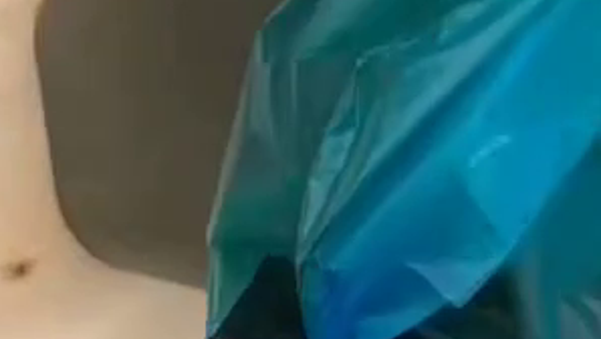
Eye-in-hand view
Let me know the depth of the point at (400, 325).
The camera is 80 millimeters from the point at (400, 325).
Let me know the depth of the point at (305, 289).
The camera is 88 millimeters from the point at (305, 289).
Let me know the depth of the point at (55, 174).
The camera is 290 millimeters from the point at (55, 174).
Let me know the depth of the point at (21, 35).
The camera is 290 millimeters from the point at (21, 35).
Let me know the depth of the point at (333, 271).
The camera is 87 millimeters from the point at (333, 271).
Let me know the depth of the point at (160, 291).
The camera is 317 millimeters from the point at (160, 291).
